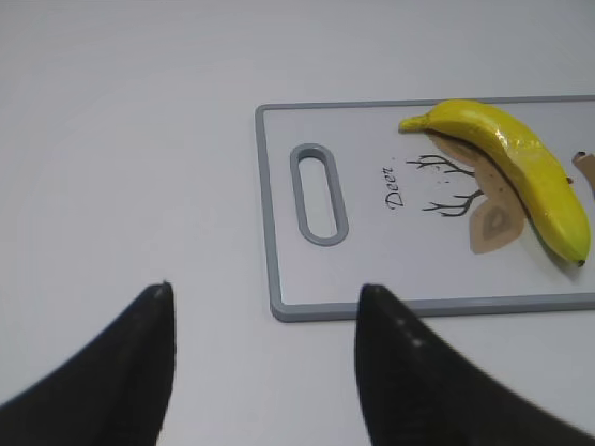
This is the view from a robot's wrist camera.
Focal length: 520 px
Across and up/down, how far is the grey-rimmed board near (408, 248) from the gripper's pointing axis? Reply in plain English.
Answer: In the gripper's frame, pointing the fingers straight at the grey-rimmed board near (408, 248) calls for a shift of 11.7 centimeters right and 11.9 centimeters down.
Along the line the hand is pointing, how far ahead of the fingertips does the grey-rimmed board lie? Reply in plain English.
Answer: The gripper's remaining advance to be level with the grey-rimmed board is 26.9 centimeters.
